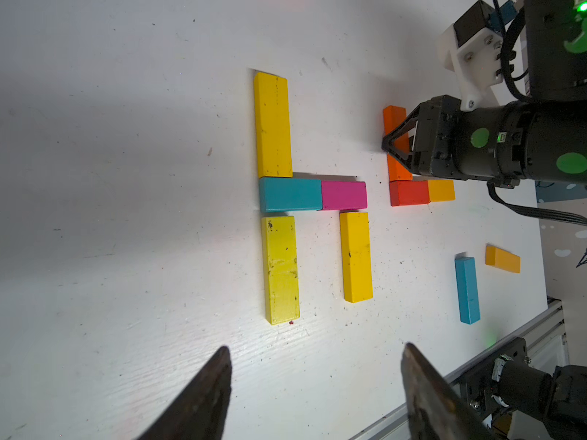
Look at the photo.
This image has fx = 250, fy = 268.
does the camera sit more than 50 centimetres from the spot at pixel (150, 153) no
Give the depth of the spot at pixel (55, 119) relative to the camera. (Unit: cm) 17.6 centimetres
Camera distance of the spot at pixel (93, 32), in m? 0.187 metres
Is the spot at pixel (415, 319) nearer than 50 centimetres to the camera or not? yes
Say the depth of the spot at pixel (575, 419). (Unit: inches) 10.6 inches
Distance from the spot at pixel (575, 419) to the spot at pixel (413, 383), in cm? 39.2 centimetres
